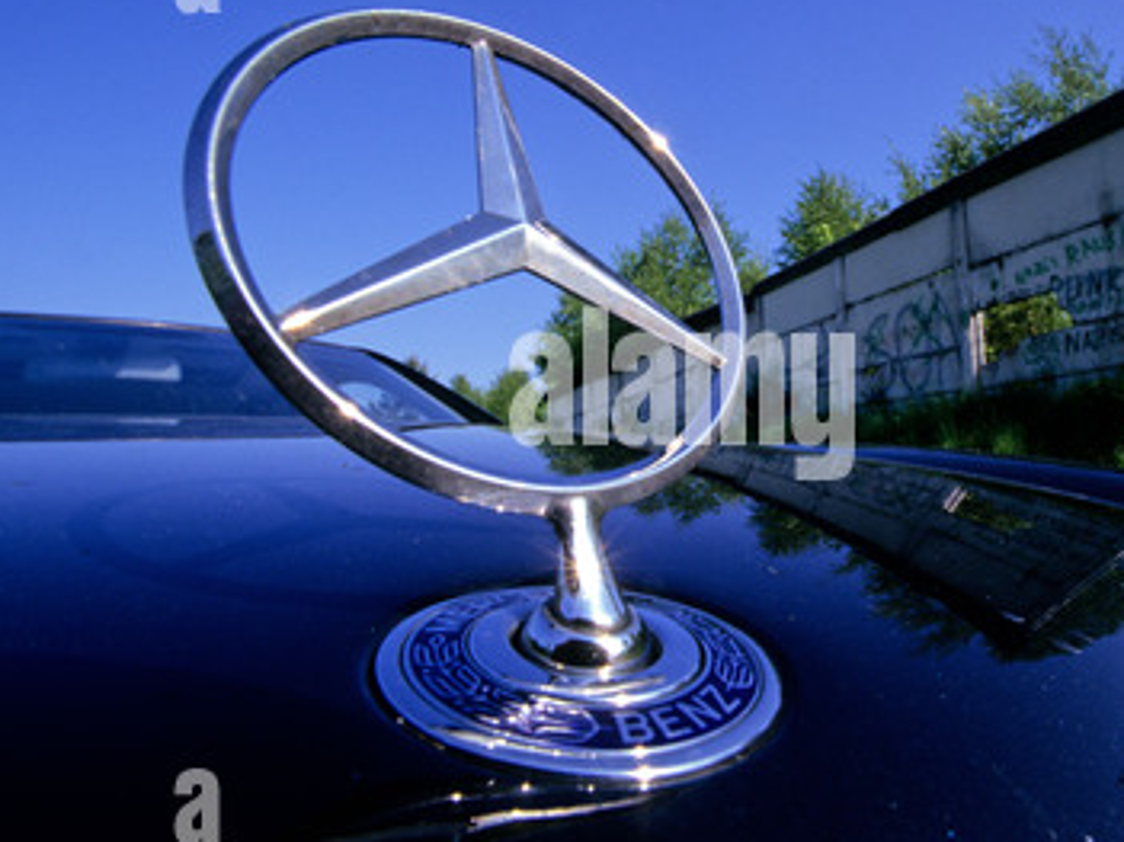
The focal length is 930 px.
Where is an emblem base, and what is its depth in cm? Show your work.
Location: (571, 702)
Edges: (376, 670), (776, 712)
Span in pixels = sqrt((776 - 376)^2 + (712 - 670)^2) = 402 px
Physical span ≈ 5.1 cm
Depth = focal length * physical span / span in pixels = 930 * 5.1 / 402 = 11.8 cm
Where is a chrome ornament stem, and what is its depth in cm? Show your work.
Location: (584, 603)
Edges: (568, 501), (597, 667)
Span in pixels = sqrt((597 - 568)^2 + (667 - 501)^2) = 169 px
Physical span ≈ 2.3 cm
Depth = focal length * physical span / span in pixels = 930 * 2.3 / 169 = 12.7 cm
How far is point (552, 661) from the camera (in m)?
0.121
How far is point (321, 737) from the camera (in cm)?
10.6
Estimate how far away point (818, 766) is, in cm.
11.3
